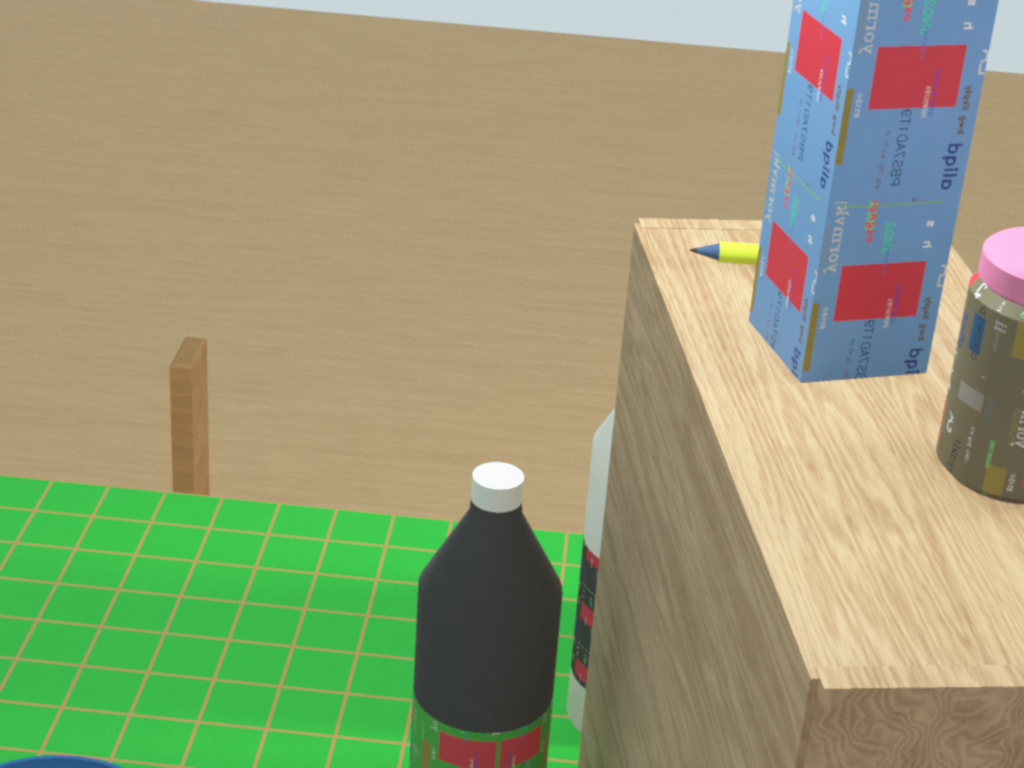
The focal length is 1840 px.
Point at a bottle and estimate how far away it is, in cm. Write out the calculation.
Pixel: (486, 637)
Endpoints: (417, 613), (559, 620)
Apparent size = √((559 − 417)² + (620 − 613)²) = 142 px
Physical size ≈ 8.5 cm
Distance = focal length × physical size ÷ apparent size = 1840 × 8.5 ÷ 142 = 110.1 cm
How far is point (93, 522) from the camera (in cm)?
156.5
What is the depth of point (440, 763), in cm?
113.3
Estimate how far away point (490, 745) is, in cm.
111.8
